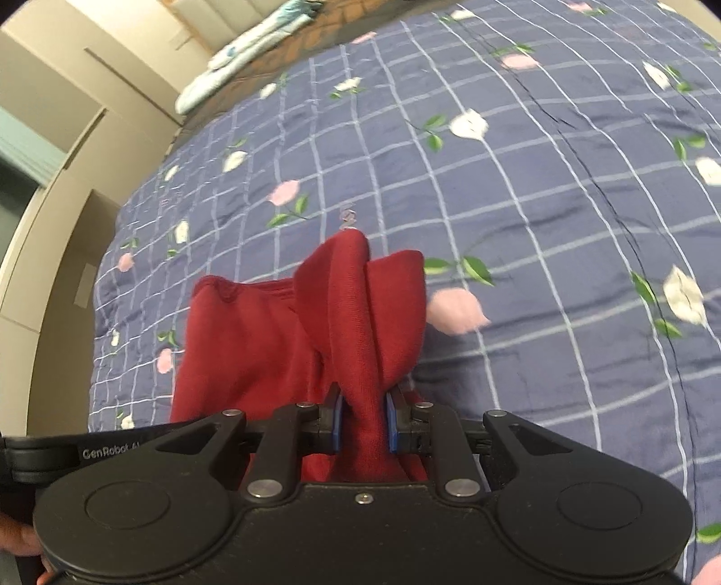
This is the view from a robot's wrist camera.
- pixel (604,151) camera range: 25.5 cm
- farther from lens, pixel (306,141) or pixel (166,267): pixel (166,267)
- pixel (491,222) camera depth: 29.4 cm
